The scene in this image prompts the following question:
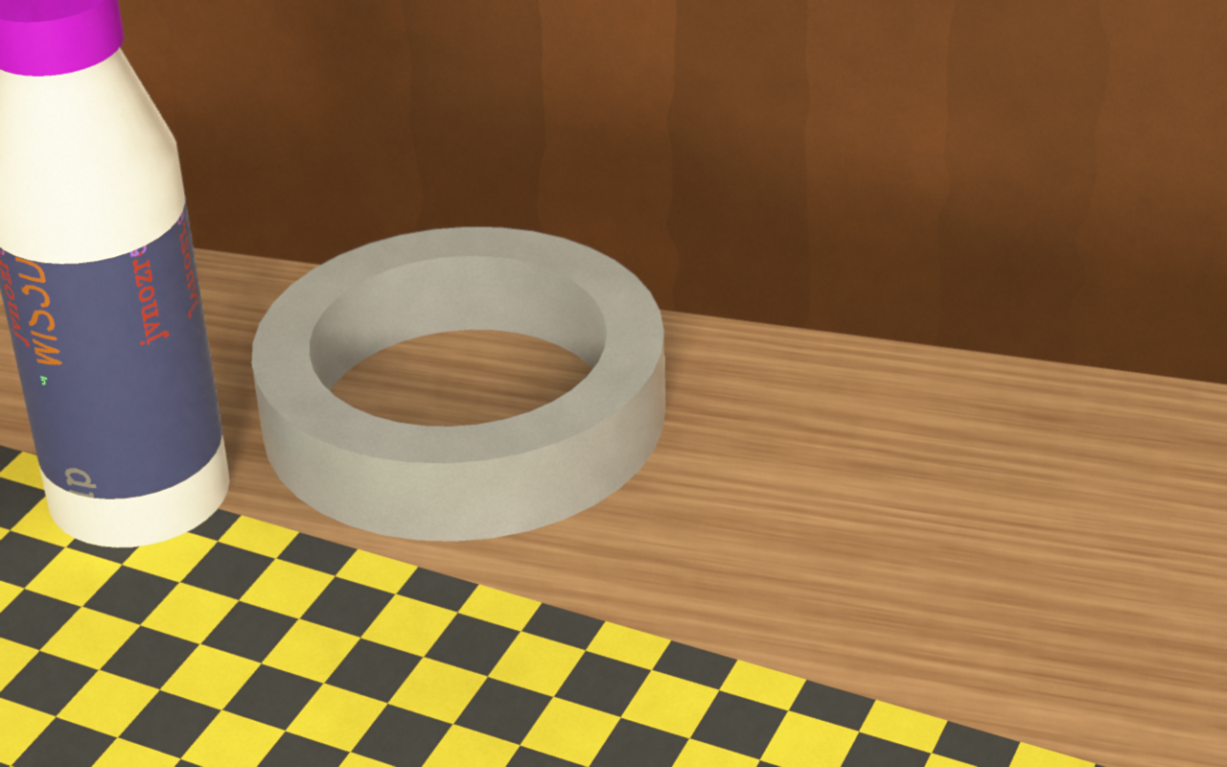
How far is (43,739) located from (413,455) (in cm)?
10.8

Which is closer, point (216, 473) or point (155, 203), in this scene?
point (155, 203)

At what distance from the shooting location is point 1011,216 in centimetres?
87.9

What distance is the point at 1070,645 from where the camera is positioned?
1.767 ft

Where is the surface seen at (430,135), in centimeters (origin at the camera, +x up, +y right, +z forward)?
(9.7, -7.2, 93.0)

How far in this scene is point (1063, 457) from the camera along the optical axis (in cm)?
59.5

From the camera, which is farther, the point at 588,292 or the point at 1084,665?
the point at 588,292

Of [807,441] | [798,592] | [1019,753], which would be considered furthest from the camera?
[807,441]

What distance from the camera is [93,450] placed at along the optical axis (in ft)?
1.835

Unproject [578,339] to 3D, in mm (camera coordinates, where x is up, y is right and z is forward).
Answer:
(12, -9, 633)

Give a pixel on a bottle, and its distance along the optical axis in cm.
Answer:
[102, 283], 53.2 cm

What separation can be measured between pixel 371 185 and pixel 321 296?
337mm

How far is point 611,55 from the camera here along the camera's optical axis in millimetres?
886

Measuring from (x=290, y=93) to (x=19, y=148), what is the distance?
42.3 cm

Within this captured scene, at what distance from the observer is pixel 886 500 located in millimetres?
583

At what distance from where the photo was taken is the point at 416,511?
1.872 feet

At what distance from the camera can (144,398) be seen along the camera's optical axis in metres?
0.554

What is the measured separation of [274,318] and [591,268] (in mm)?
84
